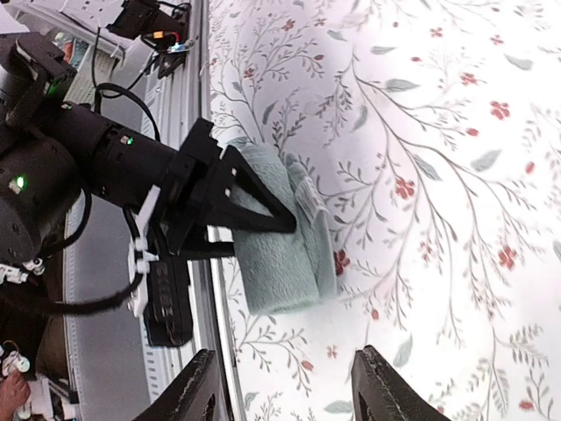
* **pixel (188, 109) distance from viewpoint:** 39.3 cm
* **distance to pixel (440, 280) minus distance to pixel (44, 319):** -53.6 cm
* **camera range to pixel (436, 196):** 18.8 cm
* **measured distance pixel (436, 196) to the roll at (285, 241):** 11.2 cm
